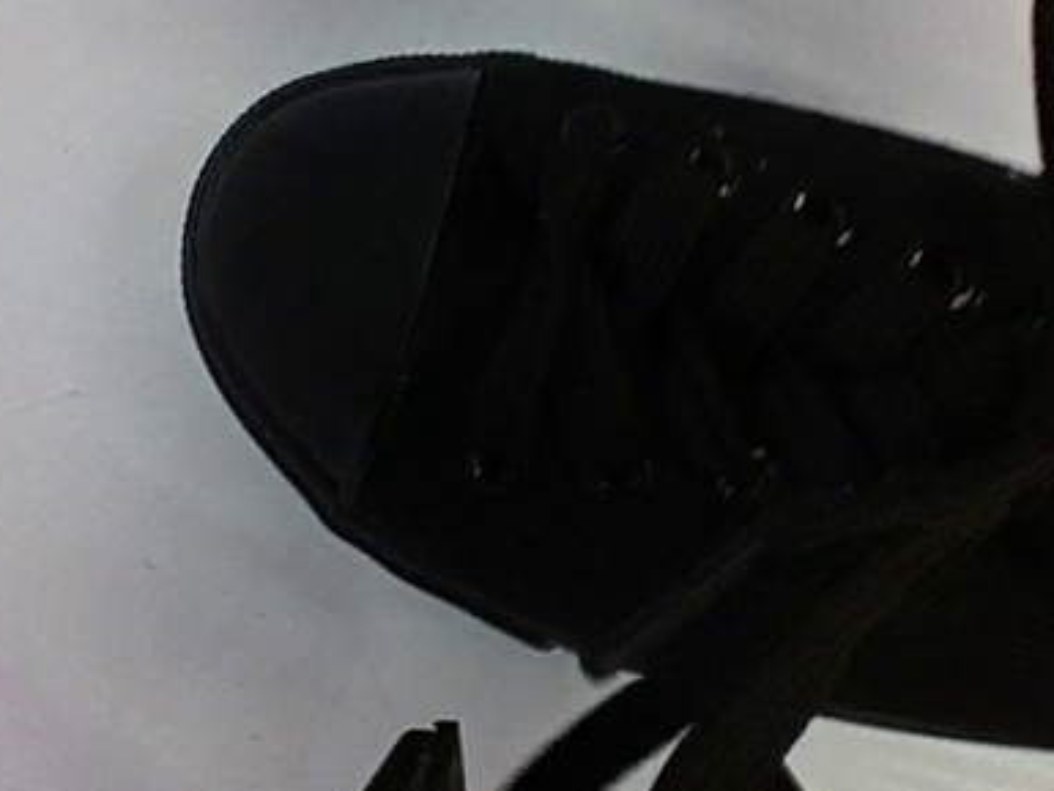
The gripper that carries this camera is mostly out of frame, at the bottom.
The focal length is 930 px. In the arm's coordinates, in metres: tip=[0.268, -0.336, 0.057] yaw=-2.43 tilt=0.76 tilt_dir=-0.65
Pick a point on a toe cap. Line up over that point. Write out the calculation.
Toe cap: pixel (321, 198)
Going straight down, the gripper lands at: (663, 691)
Offset right in the picture ≈ -0.044 m
Offset up in the picture ≈ 0.075 m
Picture right, in the arm's axes = (cos(yaw), sin(yaw)) = (cos(-2.43), sin(-2.43)) = (-0.757, -0.653)
Picture up, in the arm's axes = (-sin(yaw), cos(yaw)) = (0.653, -0.757)
Move = offset right · picture right + offset up · picture up = -0.044 · (-0.757, -0.653) + 0.075 · (0.653, -0.757) = (0.082, -0.028) m
Target = tip + move = (0.268, -0.336) + (0.082, -0.028) = (0.350, -0.364) m
Length of the move = √(0.082² + (-0.028)²) = 0.087 m
Lined up before the move (within 0.02 m)? 0.087 ≥ 0.02, so no
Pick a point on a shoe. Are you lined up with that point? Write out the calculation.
Shoe: pixel (789, 414)
Going straight down, the gripper lands at: (663, 691)
Offset right in the picture ≈ 0.023 m
Offset up in the picture ≈ 0.040 m
Picture right, in the arm's axes = (cos(yaw), sin(yaw)) = (cos(-2.43), sin(-2.43)) = (-0.757, -0.653)
Picture up, in the arm's axes = (-sin(yaw), cos(yaw)) = (0.653, -0.757)
Move = offset right · picture right + offset up · picture up = 0.023 · (-0.757, -0.653) + 0.040 · (0.653, -0.757) = (0.009, -0.045) m
Target = tip + move = (0.268, -0.336) + (0.009, -0.045) = (0.277, -0.381) m
Length of the move = √(0.009² + (-0.045)²) = 0.046 m
Lined up (within 0.02 m)? 0.046 ≥ 0.02, so no
